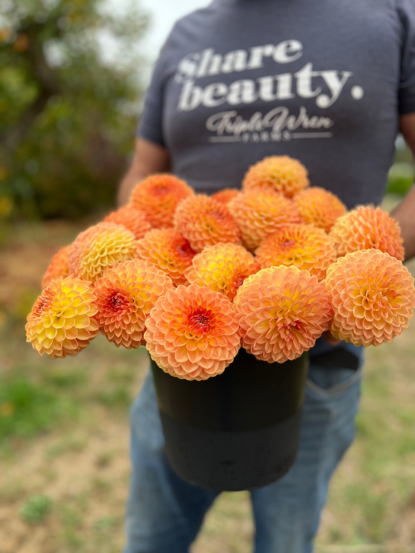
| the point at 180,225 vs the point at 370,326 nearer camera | the point at 370,326 |
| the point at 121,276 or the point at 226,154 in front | the point at 121,276 |
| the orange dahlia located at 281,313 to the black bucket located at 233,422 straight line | 19 cm |
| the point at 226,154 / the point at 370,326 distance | 51 cm |
